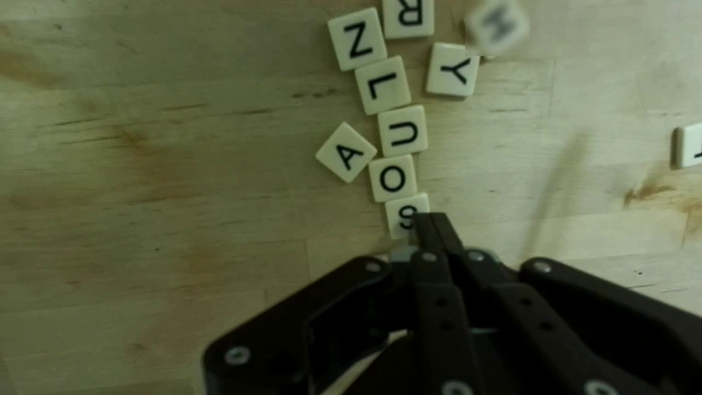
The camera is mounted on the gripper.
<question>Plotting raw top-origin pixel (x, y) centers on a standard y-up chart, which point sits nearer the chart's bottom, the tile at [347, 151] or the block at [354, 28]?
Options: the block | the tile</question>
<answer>the block</answer>
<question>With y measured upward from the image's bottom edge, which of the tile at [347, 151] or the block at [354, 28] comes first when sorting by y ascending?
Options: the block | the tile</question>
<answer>the tile</answer>
